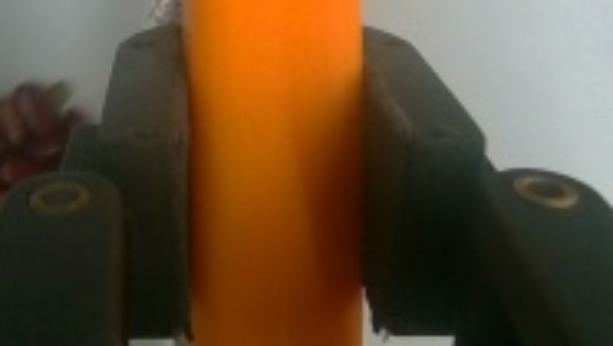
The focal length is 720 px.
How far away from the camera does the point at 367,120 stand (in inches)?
3.41

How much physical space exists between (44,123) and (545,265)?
0.424 ft

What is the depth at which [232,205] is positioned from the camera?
84 millimetres

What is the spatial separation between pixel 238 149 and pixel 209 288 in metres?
0.017

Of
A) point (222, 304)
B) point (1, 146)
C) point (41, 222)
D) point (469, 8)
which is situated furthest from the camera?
point (469, 8)

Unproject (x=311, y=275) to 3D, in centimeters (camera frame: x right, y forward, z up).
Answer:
(0.0, 8.6, -1.2)

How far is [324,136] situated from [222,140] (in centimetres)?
1.2

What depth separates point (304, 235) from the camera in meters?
0.085

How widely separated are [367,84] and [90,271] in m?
0.043

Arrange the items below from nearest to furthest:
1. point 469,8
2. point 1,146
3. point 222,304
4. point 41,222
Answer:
point 41,222
point 222,304
point 1,146
point 469,8

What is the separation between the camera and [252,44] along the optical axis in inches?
3.10

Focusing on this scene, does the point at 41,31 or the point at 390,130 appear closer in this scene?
the point at 390,130

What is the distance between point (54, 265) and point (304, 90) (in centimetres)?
3.5

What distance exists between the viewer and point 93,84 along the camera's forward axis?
0.559 feet

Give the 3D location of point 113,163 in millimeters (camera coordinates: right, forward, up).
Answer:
(-20, 73, 1)

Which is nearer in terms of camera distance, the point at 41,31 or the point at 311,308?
the point at 311,308

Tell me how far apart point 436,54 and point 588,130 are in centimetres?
6.6

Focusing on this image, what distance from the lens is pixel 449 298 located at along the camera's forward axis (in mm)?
84

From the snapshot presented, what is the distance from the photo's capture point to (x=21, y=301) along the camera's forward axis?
0.056 meters

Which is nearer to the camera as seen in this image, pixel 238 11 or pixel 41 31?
pixel 238 11

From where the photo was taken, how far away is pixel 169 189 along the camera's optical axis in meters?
0.074

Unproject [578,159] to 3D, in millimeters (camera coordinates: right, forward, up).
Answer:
(88, 250, 5)

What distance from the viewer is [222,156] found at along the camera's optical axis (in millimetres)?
83
